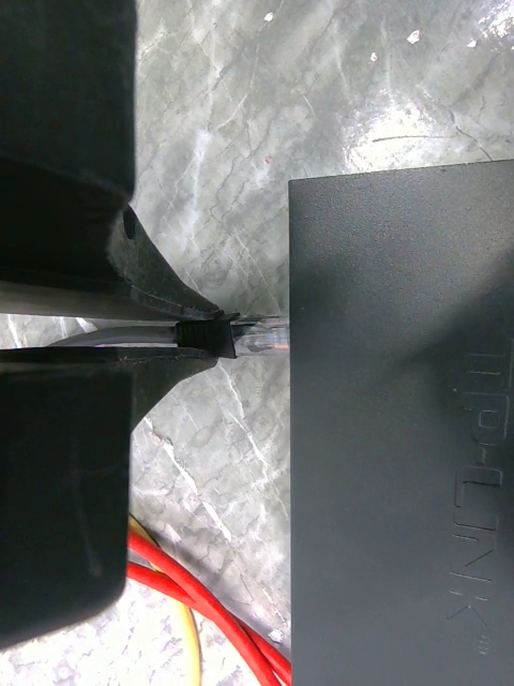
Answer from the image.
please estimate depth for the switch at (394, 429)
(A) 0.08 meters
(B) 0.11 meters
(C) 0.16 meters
(B)
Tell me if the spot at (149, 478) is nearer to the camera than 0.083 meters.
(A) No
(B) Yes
(A)
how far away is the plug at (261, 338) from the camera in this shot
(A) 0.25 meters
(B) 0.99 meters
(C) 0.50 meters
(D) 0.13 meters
(D)
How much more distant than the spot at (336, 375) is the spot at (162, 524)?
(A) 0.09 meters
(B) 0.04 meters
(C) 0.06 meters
(C)
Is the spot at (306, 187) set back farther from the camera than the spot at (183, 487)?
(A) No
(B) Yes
(A)
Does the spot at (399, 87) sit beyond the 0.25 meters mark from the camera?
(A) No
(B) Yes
(A)
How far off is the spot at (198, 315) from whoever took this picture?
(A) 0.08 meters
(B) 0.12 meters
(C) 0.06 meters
(B)
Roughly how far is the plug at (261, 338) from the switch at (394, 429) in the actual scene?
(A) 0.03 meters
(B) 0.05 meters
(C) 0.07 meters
(B)
